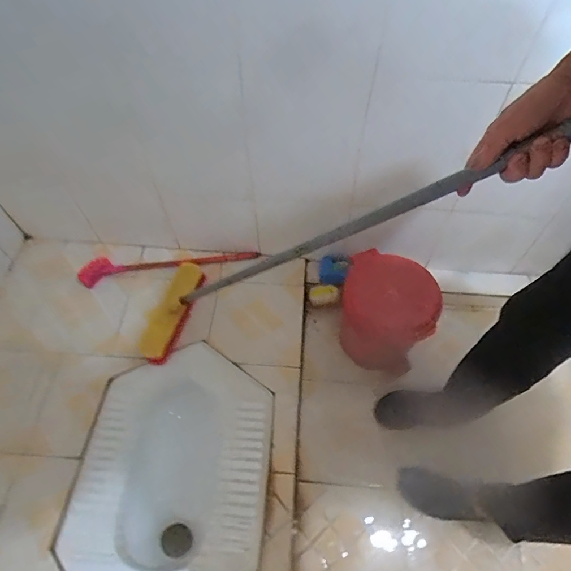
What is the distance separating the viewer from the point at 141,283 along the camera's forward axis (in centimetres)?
121.5

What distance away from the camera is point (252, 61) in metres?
0.681

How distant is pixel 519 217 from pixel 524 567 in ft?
2.575

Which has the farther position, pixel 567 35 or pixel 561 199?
pixel 561 199

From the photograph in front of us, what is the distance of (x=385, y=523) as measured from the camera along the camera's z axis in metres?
0.953

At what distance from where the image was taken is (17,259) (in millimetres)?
1246

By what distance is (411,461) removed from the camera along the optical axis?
1022 mm

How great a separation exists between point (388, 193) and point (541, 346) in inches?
21.51

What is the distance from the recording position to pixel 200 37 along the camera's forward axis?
559 millimetres

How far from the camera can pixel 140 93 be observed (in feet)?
2.027

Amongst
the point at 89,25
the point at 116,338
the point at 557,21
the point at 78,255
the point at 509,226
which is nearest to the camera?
the point at 89,25

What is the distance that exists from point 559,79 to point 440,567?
979 millimetres

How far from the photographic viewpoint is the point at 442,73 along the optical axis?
74.0 cm

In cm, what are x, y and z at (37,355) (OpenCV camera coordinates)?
(-66.1, 18.8, 107.0)

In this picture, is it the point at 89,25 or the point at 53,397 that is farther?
the point at 53,397

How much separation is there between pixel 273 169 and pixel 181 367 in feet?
1.847

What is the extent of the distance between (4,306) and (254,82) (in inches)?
41.02

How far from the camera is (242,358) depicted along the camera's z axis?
106.8 cm

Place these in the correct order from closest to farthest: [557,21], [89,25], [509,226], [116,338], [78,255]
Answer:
1. [89,25]
2. [557,21]
3. [509,226]
4. [116,338]
5. [78,255]

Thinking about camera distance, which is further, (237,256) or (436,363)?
(237,256)

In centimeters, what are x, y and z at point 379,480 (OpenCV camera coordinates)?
(23.4, 48.7, 100.3)

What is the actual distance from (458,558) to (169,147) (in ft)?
3.582

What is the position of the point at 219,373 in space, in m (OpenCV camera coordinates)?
(-0.174, 0.232, 1.060)
